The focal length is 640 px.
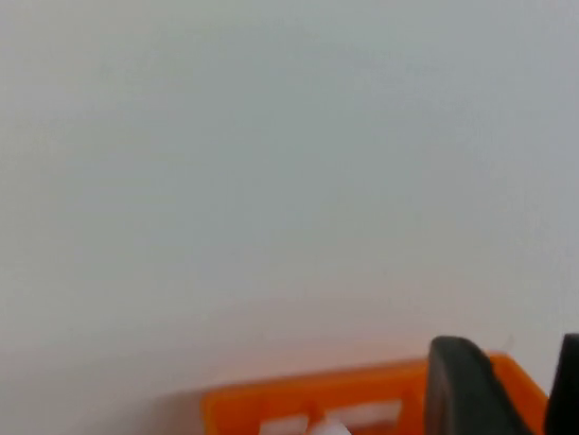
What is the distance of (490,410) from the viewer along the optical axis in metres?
0.09

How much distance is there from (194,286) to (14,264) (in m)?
0.09

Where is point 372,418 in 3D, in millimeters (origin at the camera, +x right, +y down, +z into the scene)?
(55, 134, 432)

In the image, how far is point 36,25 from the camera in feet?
0.87

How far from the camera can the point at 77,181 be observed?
0.30 meters

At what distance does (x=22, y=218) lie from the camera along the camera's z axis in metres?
0.29

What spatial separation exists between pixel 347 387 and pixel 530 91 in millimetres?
211

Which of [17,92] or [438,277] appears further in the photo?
[438,277]

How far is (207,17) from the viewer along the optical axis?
0.29 m

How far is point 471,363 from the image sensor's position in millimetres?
99

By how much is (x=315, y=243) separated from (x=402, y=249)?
0.06 meters

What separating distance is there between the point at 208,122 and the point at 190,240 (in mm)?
64

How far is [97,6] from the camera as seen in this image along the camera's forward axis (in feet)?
0.89

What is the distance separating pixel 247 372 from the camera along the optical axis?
0.40m

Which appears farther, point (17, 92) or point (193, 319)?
point (193, 319)

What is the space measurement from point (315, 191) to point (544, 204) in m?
0.17

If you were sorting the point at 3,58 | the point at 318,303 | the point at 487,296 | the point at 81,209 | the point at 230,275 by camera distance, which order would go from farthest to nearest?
1. the point at 487,296
2. the point at 318,303
3. the point at 230,275
4. the point at 81,209
5. the point at 3,58

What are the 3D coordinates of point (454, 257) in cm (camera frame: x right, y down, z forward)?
(10.6, 2.6, 41.6)

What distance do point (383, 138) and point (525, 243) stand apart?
146mm

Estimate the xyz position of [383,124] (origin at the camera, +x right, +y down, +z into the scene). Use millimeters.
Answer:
(50, -50, 345)

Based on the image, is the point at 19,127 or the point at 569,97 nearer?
the point at 19,127

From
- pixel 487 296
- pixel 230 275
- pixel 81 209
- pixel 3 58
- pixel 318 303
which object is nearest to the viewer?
pixel 3 58

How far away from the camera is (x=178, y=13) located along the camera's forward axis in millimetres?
284
